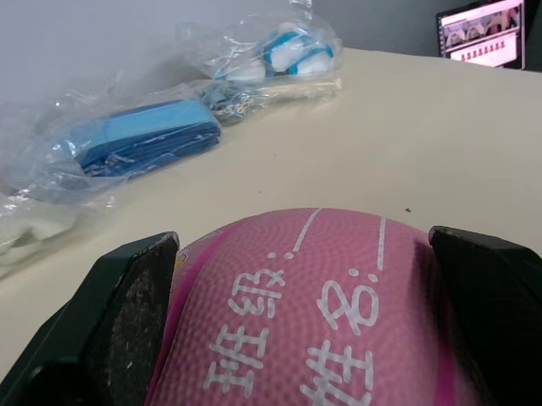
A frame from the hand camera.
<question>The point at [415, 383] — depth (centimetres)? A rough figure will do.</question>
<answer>7 cm</answer>
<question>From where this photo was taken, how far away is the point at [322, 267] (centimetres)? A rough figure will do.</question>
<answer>8 cm</answer>
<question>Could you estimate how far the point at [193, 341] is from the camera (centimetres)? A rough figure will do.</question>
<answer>8 cm</answer>
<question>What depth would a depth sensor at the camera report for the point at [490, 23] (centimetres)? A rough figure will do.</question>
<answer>92 cm</answer>
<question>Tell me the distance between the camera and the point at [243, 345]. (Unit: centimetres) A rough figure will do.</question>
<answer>7 cm</answer>
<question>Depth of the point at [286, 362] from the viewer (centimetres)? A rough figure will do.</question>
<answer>7 cm</answer>
